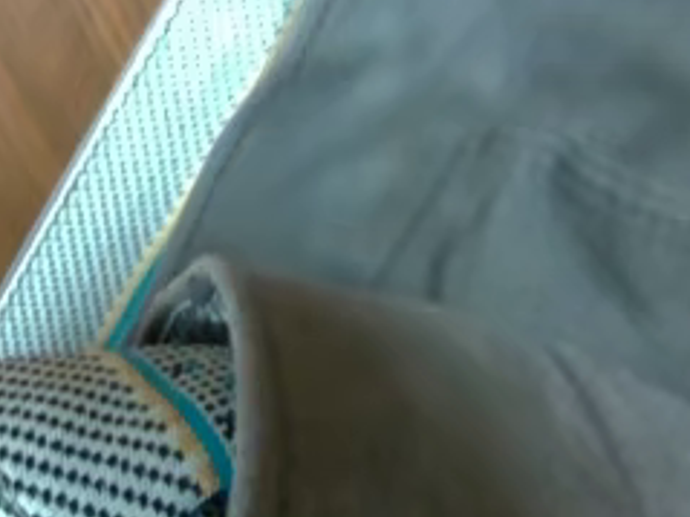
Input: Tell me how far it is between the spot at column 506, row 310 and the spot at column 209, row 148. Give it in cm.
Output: 6.9 cm
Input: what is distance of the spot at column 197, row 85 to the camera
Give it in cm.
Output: 15.3 cm
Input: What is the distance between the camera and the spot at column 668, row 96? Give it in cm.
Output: 18.4 cm
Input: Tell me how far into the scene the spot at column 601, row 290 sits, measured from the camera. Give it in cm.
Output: 19.6 cm
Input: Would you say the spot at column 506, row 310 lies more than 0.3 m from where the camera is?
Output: nope
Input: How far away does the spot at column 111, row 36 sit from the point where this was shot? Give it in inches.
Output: 5.8 in
